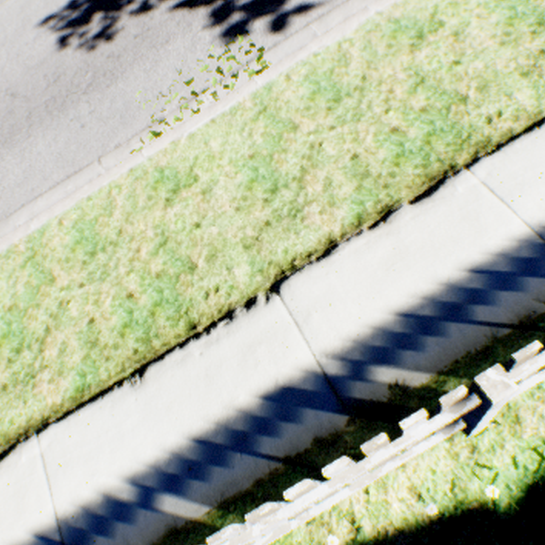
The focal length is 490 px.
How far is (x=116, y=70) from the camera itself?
18.6 ft

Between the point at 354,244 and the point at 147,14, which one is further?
the point at 147,14

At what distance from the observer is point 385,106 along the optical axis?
171 inches

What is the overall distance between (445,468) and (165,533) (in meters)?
1.89

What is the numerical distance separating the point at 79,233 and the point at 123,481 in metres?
2.31

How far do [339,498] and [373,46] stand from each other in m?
3.87

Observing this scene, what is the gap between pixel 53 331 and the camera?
4265 mm

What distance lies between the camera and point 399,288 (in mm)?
3669

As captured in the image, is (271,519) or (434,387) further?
(434,387)

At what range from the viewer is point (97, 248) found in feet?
14.8

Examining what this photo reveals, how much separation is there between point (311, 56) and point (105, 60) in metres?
2.68

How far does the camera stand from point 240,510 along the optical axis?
3.33 m

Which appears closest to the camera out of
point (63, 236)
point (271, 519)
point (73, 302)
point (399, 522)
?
point (271, 519)

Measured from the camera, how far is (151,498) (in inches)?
138

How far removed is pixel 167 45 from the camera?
18.4 feet

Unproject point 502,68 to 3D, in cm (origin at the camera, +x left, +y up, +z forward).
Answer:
(-191, 172, 419)

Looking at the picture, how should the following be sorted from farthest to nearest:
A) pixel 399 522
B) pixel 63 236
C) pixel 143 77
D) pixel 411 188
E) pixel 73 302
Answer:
pixel 143 77, pixel 63 236, pixel 73 302, pixel 411 188, pixel 399 522

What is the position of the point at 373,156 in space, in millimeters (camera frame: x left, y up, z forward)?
(-835, 984, 4163)

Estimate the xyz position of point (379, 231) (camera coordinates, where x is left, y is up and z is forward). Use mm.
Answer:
(-819, 325, 3886)

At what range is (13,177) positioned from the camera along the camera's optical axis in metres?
5.39

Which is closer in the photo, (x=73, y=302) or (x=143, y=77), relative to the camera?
(x=73, y=302)

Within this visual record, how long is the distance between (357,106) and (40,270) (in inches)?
131

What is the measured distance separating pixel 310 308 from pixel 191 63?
3298 millimetres
